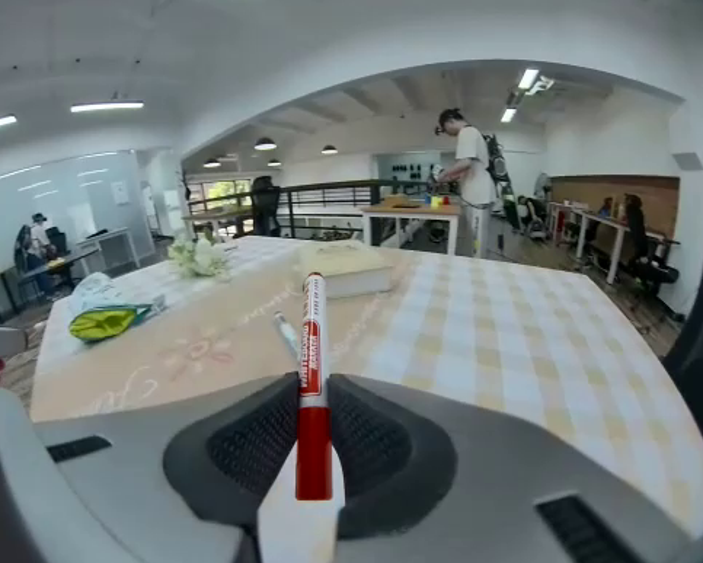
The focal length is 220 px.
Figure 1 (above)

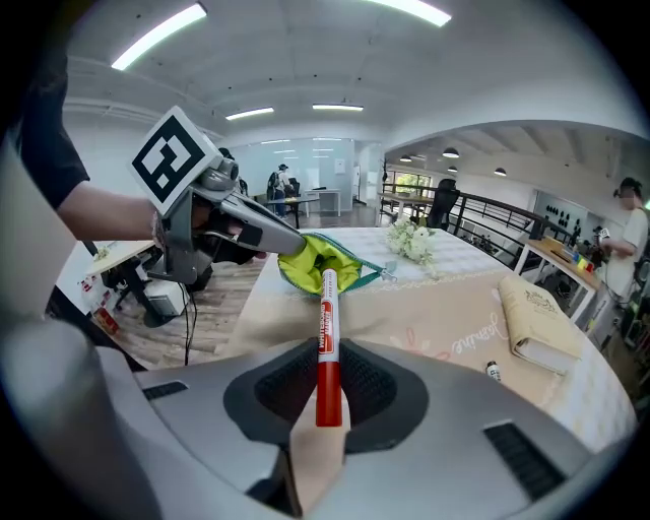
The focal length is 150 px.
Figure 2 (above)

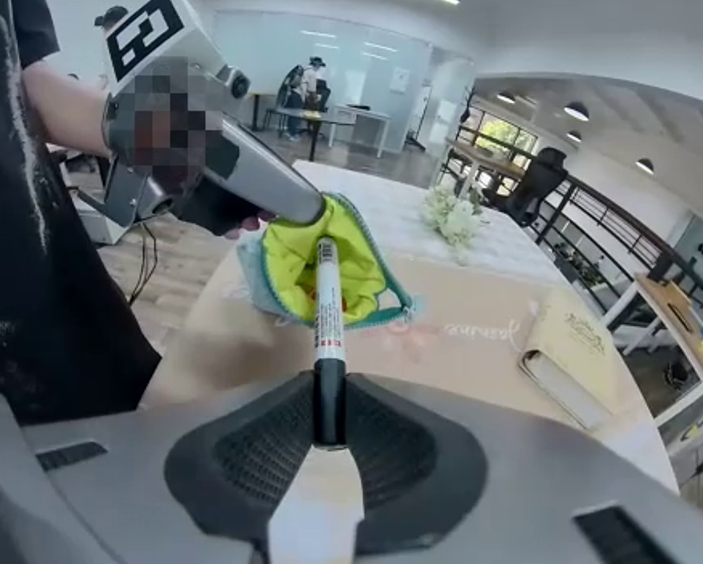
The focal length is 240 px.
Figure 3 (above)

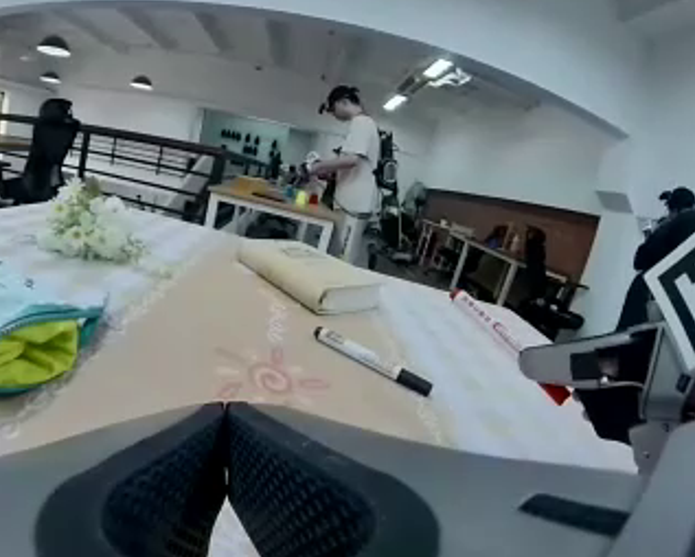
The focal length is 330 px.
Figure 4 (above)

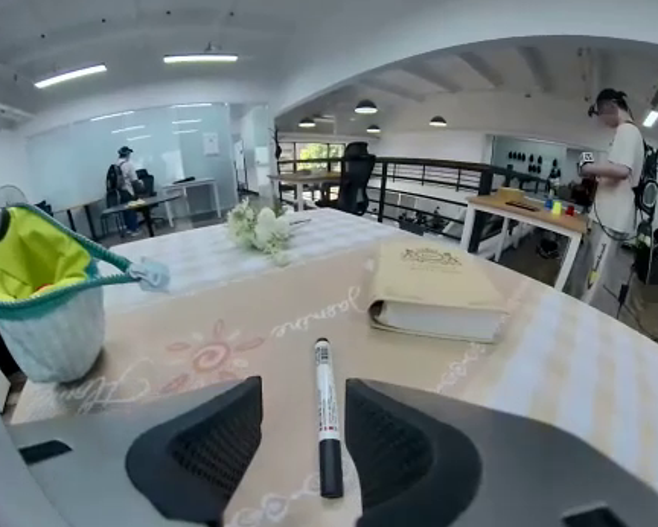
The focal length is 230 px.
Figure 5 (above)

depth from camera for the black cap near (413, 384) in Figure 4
375 millimetres.

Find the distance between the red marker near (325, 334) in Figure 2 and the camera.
114 millimetres.

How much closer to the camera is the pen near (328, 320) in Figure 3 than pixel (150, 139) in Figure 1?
2750 millimetres.

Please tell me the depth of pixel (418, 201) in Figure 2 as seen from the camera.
2394 millimetres.

